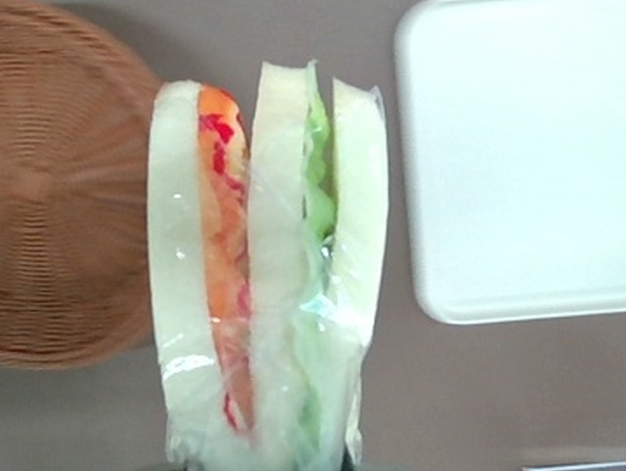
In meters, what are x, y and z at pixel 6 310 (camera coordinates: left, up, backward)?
(0.261, -0.064, -0.585)

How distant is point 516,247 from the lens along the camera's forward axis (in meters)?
0.556

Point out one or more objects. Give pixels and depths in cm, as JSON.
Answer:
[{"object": "sandwich", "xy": [270, 310], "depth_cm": 12.9}]

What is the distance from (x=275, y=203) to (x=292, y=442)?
4.7 centimetres

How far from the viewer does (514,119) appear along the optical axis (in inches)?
20.63

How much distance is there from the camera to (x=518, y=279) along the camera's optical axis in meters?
0.565

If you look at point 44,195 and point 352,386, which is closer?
point 352,386

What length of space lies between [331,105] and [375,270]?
0.400m

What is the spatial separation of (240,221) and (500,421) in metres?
0.534

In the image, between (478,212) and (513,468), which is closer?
(478,212)

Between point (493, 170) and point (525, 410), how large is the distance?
0.223 metres

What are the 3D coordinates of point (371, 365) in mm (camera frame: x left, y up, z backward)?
(-52, -114, -602)

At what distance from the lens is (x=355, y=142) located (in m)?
0.154

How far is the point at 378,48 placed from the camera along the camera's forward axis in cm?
51.9

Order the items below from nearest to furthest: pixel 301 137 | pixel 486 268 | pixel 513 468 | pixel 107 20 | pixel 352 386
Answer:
pixel 352 386 < pixel 301 137 < pixel 107 20 < pixel 486 268 < pixel 513 468

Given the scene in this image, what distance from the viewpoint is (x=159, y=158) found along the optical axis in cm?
14.6

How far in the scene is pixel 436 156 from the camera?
0.538m

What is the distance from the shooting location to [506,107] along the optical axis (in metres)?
0.522
